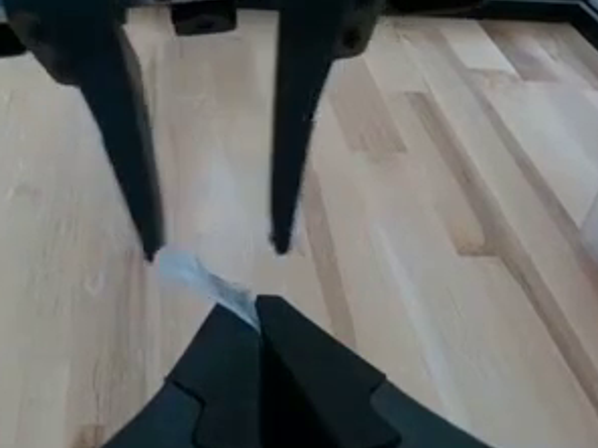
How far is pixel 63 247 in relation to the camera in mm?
353

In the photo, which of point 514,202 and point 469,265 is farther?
point 514,202

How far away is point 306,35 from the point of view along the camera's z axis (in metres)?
0.180

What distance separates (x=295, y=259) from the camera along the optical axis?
1.244ft

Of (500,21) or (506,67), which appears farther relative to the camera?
(500,21)

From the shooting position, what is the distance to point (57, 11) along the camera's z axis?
0.552 feet

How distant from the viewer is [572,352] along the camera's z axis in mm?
365

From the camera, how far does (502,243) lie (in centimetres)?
42.1

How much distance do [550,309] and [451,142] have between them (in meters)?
0.155

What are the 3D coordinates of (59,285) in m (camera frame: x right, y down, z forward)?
(-0.127, 0.033, 0.333)

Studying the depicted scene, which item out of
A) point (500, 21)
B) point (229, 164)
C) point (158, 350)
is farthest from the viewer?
point (500, 21)

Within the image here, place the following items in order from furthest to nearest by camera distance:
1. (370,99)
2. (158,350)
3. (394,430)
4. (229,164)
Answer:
(370,99), (229,164), (158,350), (394,430)

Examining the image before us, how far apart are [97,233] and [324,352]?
0.306 metres

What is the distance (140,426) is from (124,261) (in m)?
0.302

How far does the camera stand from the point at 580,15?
0.678 meters

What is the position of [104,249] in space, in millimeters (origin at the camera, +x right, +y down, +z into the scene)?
(-110, 14, 358)

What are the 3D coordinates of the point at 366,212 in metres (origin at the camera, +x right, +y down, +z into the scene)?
(0.040, -0.007, 0.421)

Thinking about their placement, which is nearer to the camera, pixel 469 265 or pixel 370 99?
pixel 469 265

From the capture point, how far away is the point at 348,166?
454 mm

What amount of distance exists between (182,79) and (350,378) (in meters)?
0.456

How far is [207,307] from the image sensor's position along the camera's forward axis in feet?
1.113

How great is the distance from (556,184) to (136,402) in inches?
12.79

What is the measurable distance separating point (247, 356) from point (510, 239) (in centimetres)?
36.8
